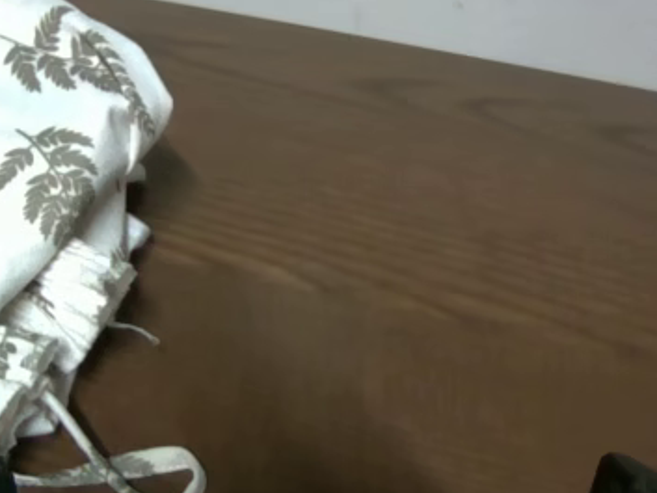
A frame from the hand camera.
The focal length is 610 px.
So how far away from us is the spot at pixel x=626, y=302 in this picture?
13.9 inches
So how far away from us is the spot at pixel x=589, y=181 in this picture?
17.6 inches
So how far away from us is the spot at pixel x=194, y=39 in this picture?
21.0 inches
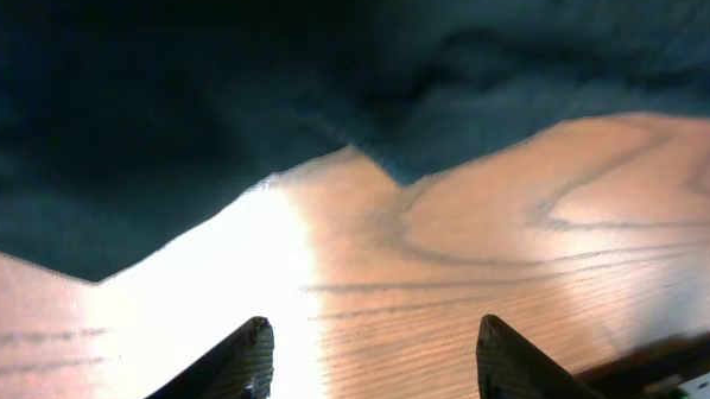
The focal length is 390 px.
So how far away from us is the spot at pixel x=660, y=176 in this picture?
9.6 inches
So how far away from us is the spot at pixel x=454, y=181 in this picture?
7.2 inches
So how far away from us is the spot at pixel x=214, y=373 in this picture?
2.6 inches
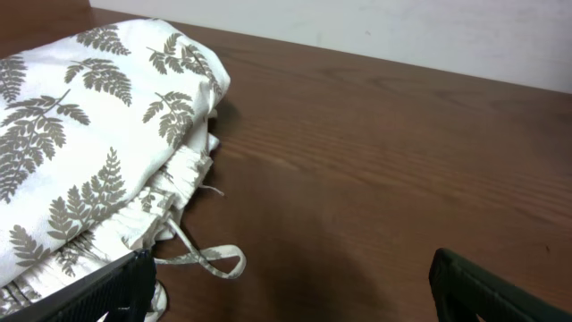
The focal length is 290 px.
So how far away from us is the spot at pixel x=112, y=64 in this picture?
10.3 inches
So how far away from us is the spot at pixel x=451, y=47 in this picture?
20.9 inches
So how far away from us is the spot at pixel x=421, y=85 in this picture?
19.8 inches
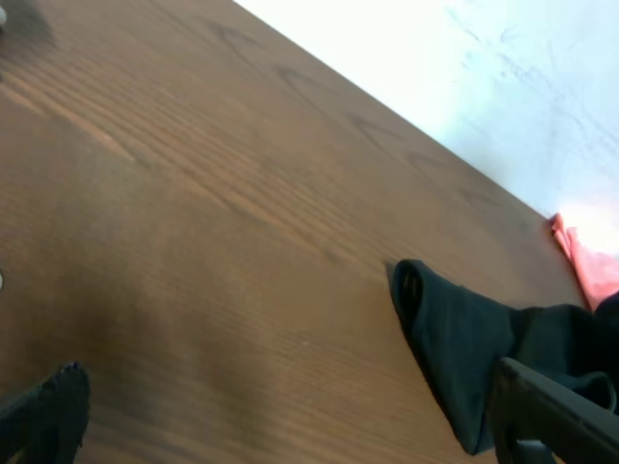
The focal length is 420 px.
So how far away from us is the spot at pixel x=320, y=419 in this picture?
10.0 inches
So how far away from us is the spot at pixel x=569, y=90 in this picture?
23.8 inches
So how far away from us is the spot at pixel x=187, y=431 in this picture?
8.0 inches
